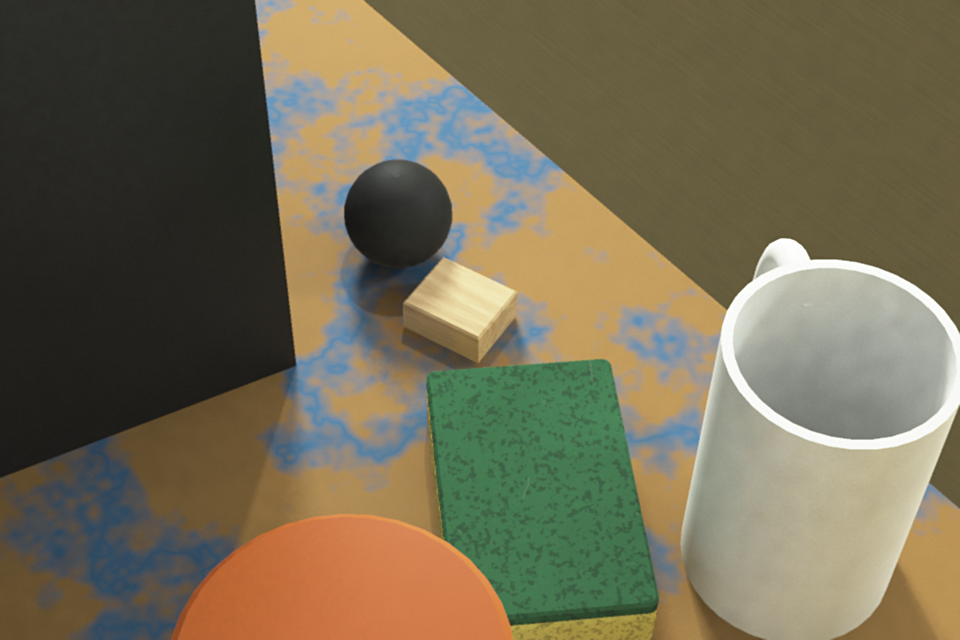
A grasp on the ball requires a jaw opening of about 4 centimeters.
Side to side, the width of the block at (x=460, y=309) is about 3 centimeters.
